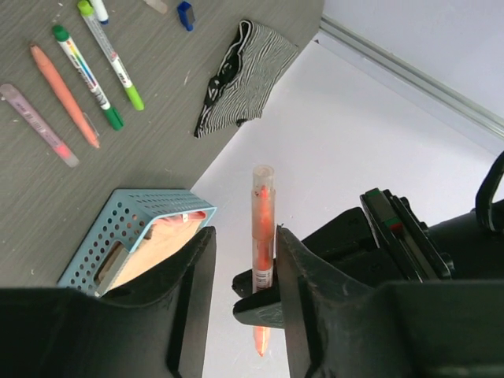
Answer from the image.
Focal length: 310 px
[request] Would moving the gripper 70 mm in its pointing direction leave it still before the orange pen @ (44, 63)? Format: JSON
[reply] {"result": true}
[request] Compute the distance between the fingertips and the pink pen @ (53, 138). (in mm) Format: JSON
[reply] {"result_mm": 250}
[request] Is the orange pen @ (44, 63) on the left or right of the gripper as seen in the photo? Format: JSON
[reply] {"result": "left"}
